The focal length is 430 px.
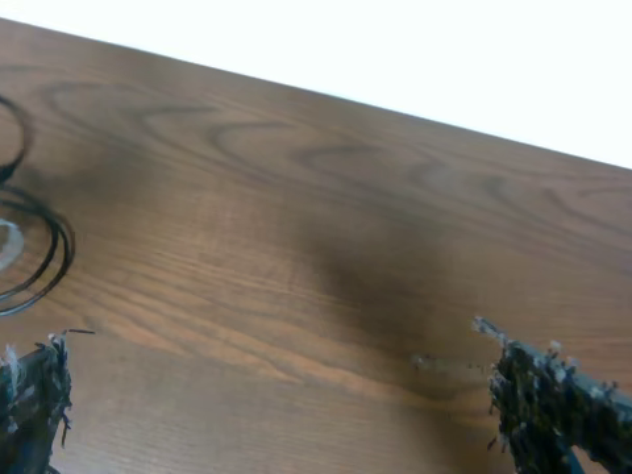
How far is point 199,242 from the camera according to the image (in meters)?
0.429

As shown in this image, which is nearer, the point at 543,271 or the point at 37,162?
the point at 37,162

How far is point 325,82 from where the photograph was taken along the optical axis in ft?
1.754

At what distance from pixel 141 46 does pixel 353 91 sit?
276 millimetres

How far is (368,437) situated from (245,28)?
17.52 inches

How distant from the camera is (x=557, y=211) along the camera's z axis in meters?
0.534

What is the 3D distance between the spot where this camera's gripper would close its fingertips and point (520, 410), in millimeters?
49

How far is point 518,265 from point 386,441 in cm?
24.2

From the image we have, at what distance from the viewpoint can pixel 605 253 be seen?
519 mm

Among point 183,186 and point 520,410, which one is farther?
point 183,186

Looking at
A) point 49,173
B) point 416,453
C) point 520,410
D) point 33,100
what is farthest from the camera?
point 33,100

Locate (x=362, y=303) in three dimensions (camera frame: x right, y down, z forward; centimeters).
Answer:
(4.5, 6.7, 43.6)

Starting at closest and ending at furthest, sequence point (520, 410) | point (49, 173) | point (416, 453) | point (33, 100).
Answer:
point (520, 410)
point (416, 453)
point (49, 173)
point (33, 100)

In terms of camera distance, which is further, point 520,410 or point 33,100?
point 33,100

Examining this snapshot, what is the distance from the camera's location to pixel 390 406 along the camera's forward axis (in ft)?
1.303

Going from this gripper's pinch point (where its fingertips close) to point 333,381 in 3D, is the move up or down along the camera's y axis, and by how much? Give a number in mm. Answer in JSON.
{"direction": "down", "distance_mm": 98}

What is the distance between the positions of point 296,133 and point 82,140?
0.247 m

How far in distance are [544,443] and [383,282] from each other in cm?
37.4

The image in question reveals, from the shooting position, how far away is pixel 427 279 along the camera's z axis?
461 millimetres

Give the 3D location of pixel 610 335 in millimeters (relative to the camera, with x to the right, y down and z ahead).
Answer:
(303, 102, 474)

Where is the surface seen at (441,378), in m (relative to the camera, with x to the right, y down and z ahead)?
(0.117, 0.134, 0.418)

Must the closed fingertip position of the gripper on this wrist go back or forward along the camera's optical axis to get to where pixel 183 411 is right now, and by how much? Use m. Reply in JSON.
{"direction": "forward", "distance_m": 0.264}

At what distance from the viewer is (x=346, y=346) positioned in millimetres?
413

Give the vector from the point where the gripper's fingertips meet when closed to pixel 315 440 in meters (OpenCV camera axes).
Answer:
(0.009, 0.142, 0.277)

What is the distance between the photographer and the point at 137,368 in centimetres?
36.6

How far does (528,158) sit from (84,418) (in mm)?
569

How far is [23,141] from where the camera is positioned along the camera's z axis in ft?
1.439
